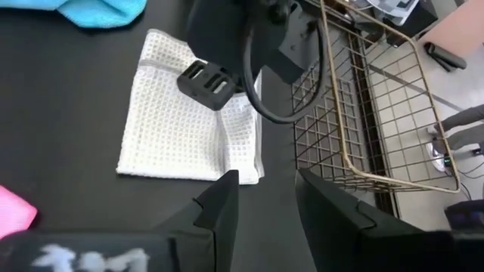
Which way — right or left — should the gripper move to line up with the pink towel at (17,211)?
left

The pink towel at (17,211) stays put; if you carried the cloth at (189,142) there, would you move it right or left across the image?
left

Would moving the gripper ahead by 4.3 cm carry its fingertips past the pink towel at (17,211)? Yes or no?
No

To bring the cloth at (189,142) over to the pink towel at (17,211), does the robot need to move it down or up in the image?
down

